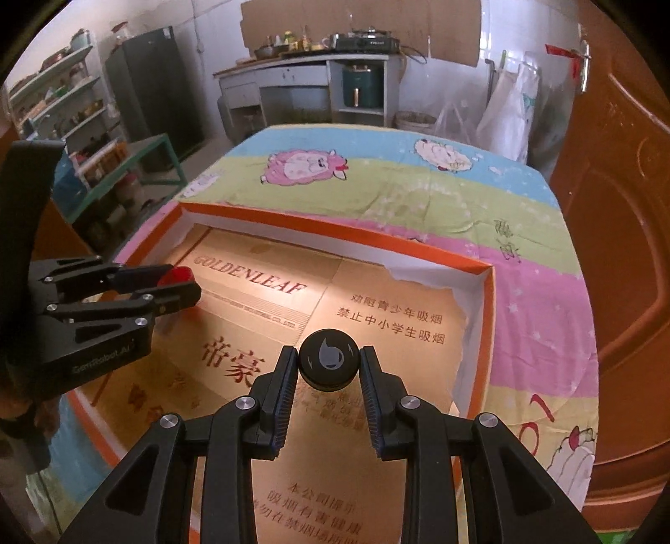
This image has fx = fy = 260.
Prompt: In this picture, how far from the camera is the spot at (276, 110)? Give it in cm. A rough figure will do. Tell me briefly.
Response: It's about 150cm away.

Prompt: does the camera sit more than 37cm from the spot at (484, 279)
Yes or no?
Response: no

Prompt: Camera distance of the spot at (522, 380)? Give it in cm. A rough figure will do. Tell me briefly.
Response: About 13cm from the camera.

Prompt: Can you tell if the spot at (335, 498) is more than 5.1cm away from the camera? Yes or no?
Response: yes

Prompt: How far away does the spot at (446, 467) sit from the point where this was shot? Give it in cm. A rough figure will do. Tell me briefly.
Response: It's about 5cm away.

Prompt: From the camera, how far is the spot at (431, 388)? Give it in cm. A rough figure will do. Tell me briefly.
Response: Its depth is about 14cm.

